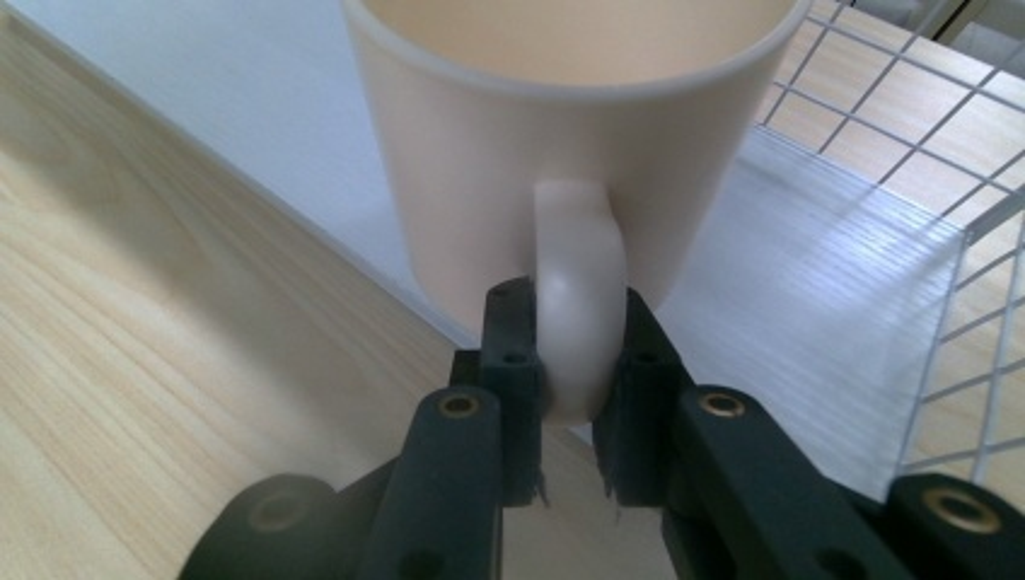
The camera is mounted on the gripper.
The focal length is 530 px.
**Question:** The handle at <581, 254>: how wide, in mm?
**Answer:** The handle at <581, 254>: about 12 mm.

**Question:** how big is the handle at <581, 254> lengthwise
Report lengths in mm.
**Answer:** Approximately 38 mm.

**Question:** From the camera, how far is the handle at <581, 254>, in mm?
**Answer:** That's 73 mm.

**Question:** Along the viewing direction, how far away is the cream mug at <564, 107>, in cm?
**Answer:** It's roughly 7.0 cm from the lens.

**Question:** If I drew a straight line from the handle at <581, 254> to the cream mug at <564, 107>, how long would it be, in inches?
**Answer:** approx 0.8 in

